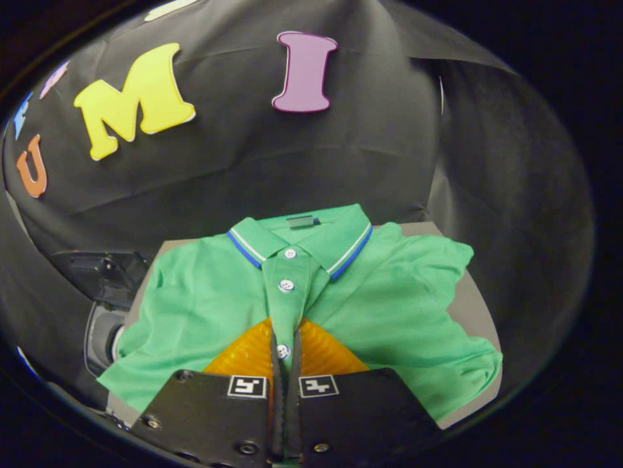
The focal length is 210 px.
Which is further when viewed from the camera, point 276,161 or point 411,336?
point 276,161

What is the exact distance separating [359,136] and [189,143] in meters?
0.439

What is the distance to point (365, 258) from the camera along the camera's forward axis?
187mm

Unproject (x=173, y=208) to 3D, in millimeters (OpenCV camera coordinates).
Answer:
(-425, -94, 544)

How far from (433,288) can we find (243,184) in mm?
550

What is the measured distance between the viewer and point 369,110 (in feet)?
1.364

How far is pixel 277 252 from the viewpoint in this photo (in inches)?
6.97

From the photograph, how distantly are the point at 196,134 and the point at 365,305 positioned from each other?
0.545 metres

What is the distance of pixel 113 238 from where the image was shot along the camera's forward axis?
0.540m

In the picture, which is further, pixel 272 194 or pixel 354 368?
pixel 272 194

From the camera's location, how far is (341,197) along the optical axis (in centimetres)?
60.6

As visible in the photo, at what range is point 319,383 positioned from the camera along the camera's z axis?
0.063 metres

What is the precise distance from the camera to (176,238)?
0.632 m

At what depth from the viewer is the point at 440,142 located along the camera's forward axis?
0.425 metres

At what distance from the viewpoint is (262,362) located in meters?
0.083

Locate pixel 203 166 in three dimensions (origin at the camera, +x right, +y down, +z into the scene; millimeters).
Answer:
(-287, -211, 483)

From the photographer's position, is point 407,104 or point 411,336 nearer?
point 411,336

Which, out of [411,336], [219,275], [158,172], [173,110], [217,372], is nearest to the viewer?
[217,372]

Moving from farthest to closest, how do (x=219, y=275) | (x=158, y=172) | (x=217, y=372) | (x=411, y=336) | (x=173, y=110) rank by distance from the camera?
(x=158, y=172)
(x=173, y=110)
(x=219, y=275)
(x=411, y=336)
(x=217, y=372)

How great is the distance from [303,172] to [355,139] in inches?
7.24

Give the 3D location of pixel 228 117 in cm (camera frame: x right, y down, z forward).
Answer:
(-19.3, -32.9, 40.3)

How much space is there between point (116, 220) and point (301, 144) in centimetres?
69.4

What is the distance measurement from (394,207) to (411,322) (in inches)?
20.61
